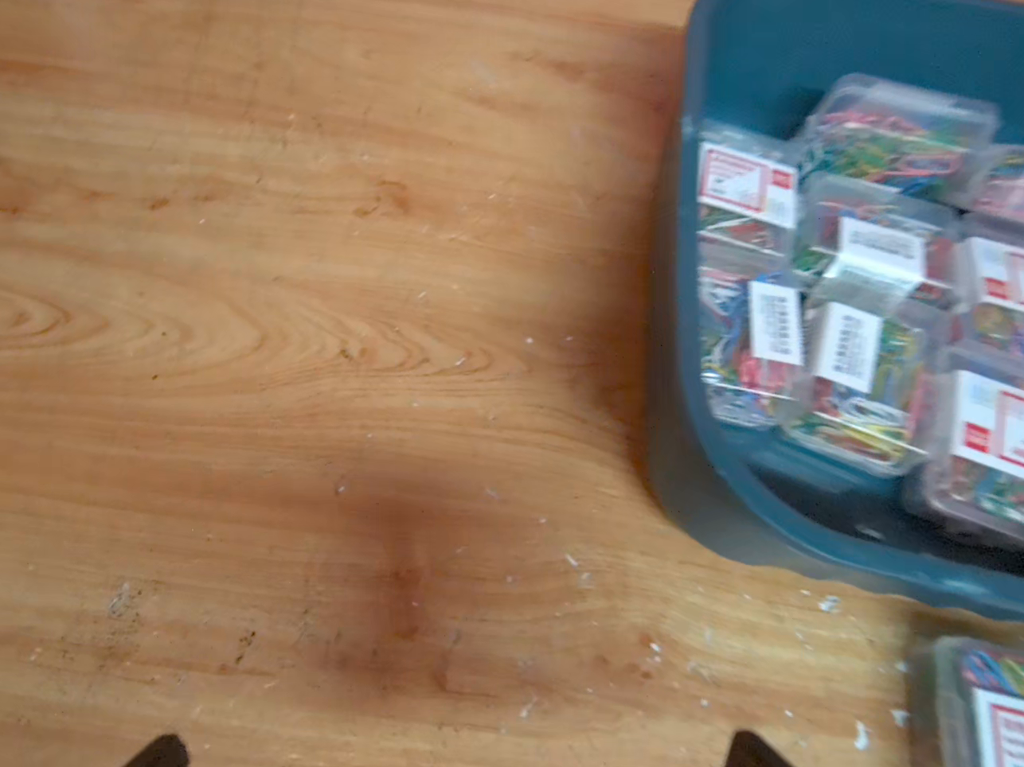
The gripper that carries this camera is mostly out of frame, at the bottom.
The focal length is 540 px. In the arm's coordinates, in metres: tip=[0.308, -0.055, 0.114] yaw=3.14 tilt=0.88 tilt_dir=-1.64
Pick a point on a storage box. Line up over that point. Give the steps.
Storage box: pixel (675, 460)
Where the gripper would land: (434, 733)
Offset right in the image ≈ 0.076 m
Offset up in the image ≈ 0.078 m
Image right, in the arm's axes = (cos(yaw), sin(yaw)) = (cos(3.14), sin(3.14)) = (-1.000, 0.002)
Image up, in the arm's axes = (-sin(yaw), cos(yaw)) = (-0.002, -1.000)
Move = offset right * image right + offset up * image up = 0.076 * (-1.000, 0.002) + 0.078 * (-0.002, -1.000) = (-0.076, -0.078) m
Goal = tip + move = (0.308, -0.055) + (-0.076, -0.078) = (0.232, -0.133) m
Distance to move = sqrt((-0.076)^2 + (-0.078)^2) = 0.109 m
Lined up to begin with (within 0.02 m)? 0.109 >= 0.02, so no
